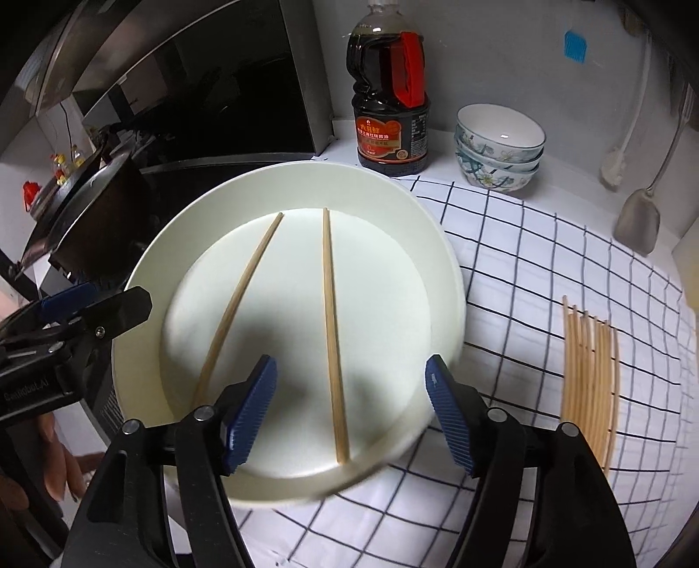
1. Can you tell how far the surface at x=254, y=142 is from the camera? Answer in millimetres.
387 mm.
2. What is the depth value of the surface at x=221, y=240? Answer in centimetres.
27.7 cm.
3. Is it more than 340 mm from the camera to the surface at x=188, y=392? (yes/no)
No.
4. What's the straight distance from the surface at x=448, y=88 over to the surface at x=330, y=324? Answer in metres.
0.360 m.
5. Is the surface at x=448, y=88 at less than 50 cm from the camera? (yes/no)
Yes.
